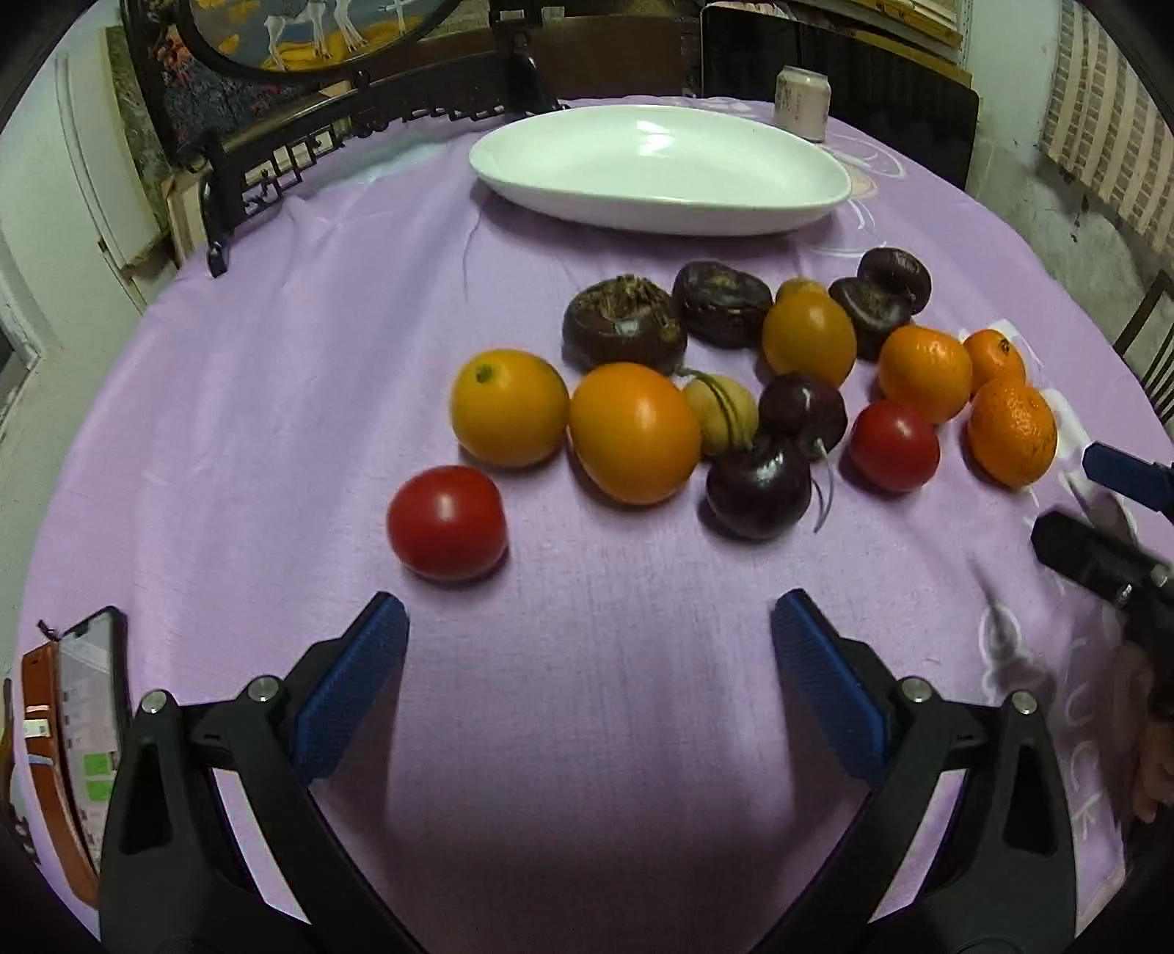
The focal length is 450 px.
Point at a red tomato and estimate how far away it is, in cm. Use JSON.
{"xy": [446, 518], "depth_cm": 10.2}
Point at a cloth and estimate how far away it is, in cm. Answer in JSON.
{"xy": [588, 763], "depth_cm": 9.2}
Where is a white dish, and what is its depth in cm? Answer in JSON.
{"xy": [674, 170], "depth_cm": 27.2}
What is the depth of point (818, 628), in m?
0.086
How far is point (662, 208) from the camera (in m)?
0.176
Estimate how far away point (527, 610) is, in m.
0.116
